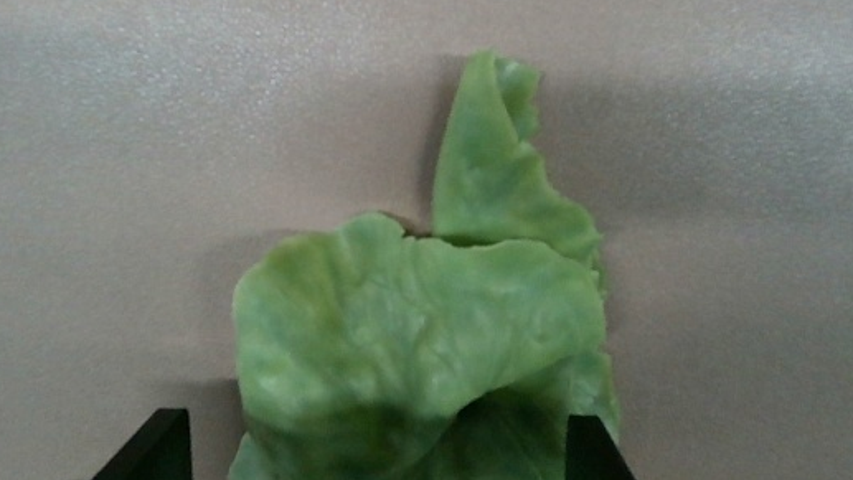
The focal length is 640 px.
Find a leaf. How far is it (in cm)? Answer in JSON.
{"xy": [423, 378], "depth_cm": 14.0}
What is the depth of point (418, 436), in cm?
14.1
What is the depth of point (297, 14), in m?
0.145
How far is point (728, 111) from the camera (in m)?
0.145
